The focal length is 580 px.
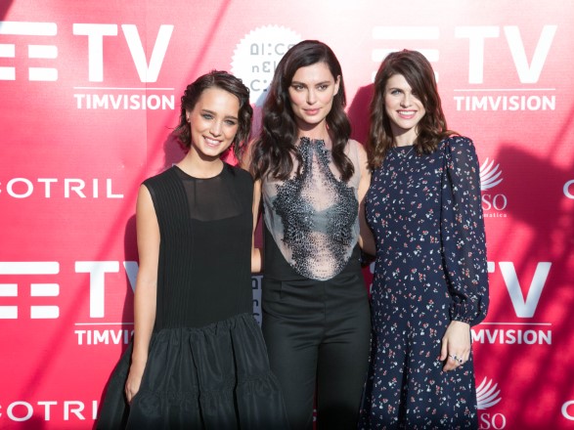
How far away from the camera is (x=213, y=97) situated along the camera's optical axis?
190cm

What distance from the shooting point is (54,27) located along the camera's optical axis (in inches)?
99.2

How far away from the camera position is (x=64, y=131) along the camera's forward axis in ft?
8.40

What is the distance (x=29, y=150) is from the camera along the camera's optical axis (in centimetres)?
255

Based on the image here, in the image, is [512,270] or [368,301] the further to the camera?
[512,270]

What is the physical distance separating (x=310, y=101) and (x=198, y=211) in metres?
0.55

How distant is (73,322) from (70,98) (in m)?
1.01

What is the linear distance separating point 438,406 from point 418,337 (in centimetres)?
23

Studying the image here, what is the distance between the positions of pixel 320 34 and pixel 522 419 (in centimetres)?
199

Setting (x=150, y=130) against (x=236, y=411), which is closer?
(x=236, y=411)

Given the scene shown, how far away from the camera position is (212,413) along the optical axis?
71.3 inches

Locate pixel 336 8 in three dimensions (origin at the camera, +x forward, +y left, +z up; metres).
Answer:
(2.58, -0.22, 0.92)

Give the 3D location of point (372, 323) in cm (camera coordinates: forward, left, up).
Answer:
(214, -31, -40)

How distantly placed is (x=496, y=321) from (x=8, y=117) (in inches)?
93.5

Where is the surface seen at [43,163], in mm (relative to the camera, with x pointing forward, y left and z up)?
(2563, 1081, 228)

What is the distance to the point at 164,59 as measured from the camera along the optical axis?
257 centimetres

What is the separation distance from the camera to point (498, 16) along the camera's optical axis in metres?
2.59

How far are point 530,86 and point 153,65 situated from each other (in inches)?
66.3

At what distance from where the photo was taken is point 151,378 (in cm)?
180

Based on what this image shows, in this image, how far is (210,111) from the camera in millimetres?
1899
